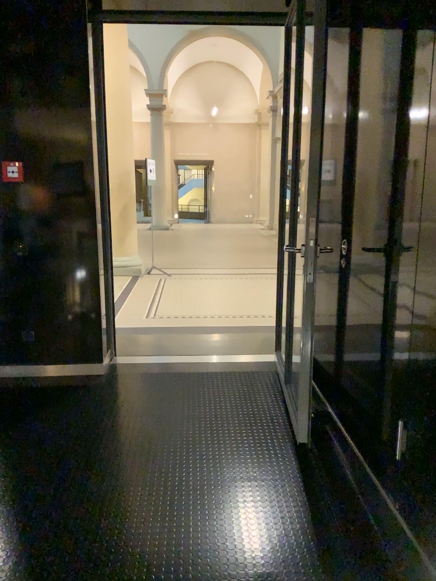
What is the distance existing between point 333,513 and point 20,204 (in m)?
2.71

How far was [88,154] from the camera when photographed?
3.28 meters

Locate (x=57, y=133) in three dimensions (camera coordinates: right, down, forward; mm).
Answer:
(-1084, -1017, 3264)

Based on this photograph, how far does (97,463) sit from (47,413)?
65cm

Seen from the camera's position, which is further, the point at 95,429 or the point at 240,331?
the point at 240,331

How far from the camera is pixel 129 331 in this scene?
4.62 meters

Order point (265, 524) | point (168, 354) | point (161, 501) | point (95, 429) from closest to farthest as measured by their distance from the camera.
point (265, 524)
point (161, 501)
point (95, 429)
point (168, 354)

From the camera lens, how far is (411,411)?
180 cm

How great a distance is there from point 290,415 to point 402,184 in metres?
1.41

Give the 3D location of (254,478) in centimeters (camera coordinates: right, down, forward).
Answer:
(19, 97, 241)

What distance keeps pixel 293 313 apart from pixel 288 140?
1077 mm

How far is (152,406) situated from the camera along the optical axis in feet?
10.3

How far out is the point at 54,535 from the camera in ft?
6.72

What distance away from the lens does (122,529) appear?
209 centimetres

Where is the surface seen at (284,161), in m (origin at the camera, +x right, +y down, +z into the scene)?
(0.41, -0.75, 2.96)

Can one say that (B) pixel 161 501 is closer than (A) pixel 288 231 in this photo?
Yes

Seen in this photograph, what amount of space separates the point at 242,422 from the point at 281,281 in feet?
3.00

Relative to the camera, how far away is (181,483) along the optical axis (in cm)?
238

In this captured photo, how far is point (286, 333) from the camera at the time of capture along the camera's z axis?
3197mm

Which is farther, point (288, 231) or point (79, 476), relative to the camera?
point (288, 231)

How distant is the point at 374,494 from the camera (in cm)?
216

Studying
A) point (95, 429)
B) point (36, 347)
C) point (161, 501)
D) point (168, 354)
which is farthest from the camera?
point (168, 354)

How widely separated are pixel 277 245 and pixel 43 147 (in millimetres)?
1712
